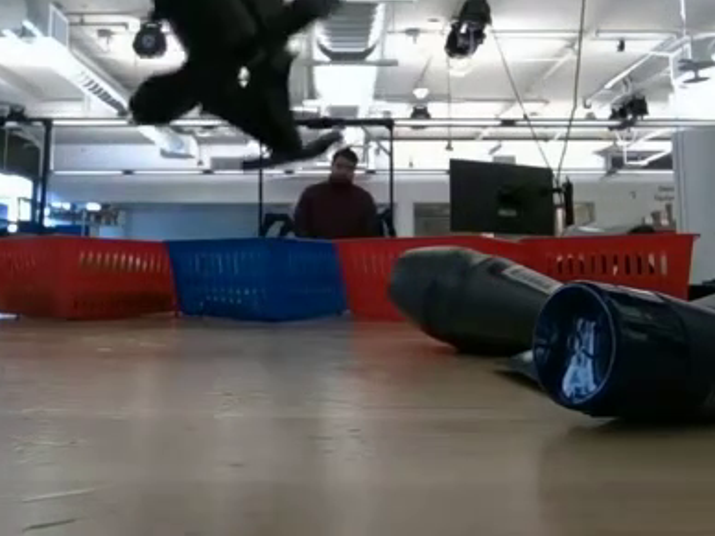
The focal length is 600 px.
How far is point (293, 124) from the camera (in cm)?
45.7
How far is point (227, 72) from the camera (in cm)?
45.1
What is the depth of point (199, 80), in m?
0.441
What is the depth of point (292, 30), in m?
0.386
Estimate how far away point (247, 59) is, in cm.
43.4
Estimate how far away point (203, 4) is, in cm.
41.2
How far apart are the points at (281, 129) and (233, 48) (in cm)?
6.9
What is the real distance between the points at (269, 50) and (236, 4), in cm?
4.1
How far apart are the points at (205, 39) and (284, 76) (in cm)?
6.4
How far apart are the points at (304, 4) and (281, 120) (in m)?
0.094
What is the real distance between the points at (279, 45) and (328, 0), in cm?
5.5
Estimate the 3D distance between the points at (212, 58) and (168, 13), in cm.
5.0
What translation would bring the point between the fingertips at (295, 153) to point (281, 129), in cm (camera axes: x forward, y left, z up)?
-2.1, 1.0, 1.6
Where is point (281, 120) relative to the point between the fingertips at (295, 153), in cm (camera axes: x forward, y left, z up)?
-2.4, 0.9, 2.2
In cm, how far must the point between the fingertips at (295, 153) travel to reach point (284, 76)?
5.9
